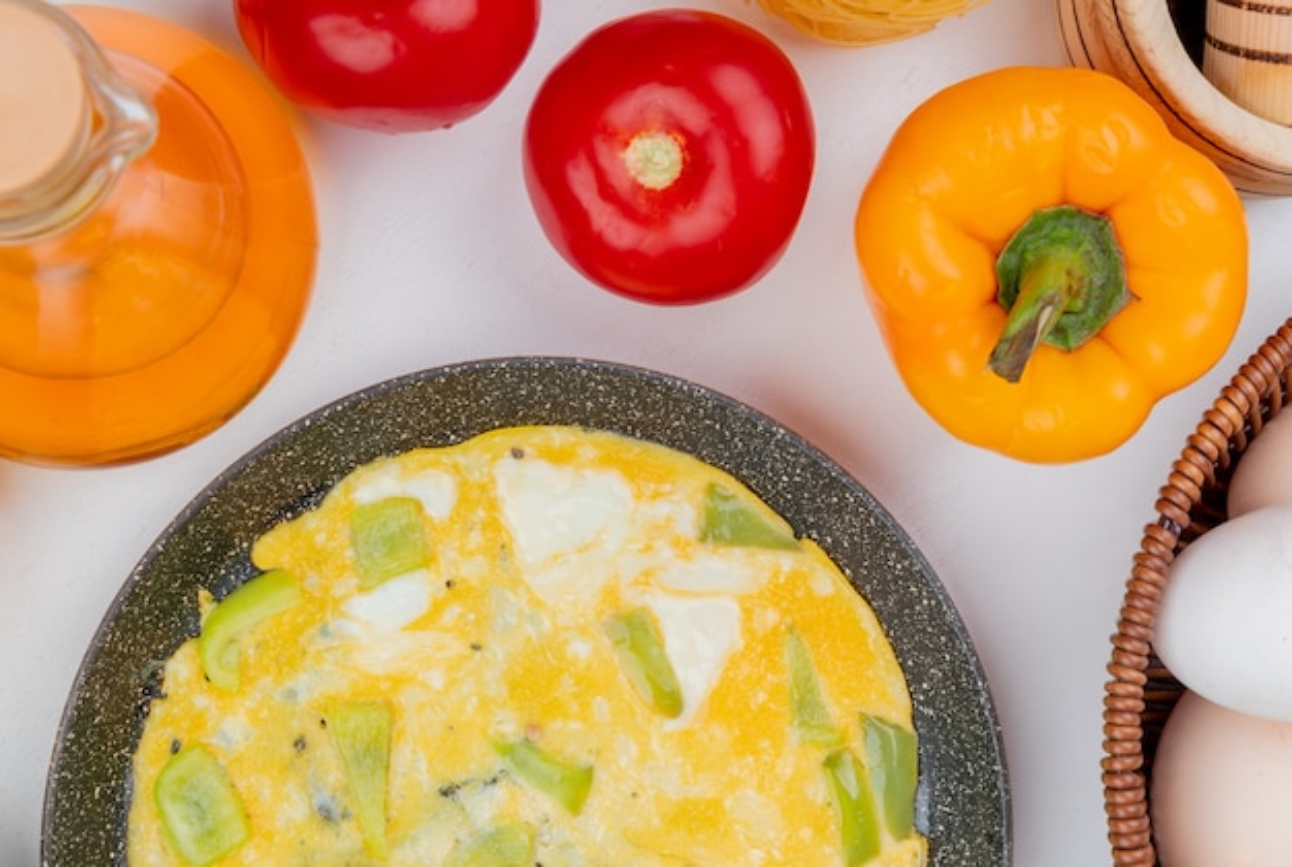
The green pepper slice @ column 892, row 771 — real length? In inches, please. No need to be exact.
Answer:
1 in.
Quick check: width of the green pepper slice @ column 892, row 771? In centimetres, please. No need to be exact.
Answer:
1 cm.
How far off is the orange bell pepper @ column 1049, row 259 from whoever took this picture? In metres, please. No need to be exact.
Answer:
0.54 m.
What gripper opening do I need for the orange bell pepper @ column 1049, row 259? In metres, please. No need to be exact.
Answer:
0.08 m.
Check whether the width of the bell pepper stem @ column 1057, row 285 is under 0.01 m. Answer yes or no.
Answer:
No.
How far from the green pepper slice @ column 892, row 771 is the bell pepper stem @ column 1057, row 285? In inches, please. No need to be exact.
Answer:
5 in.
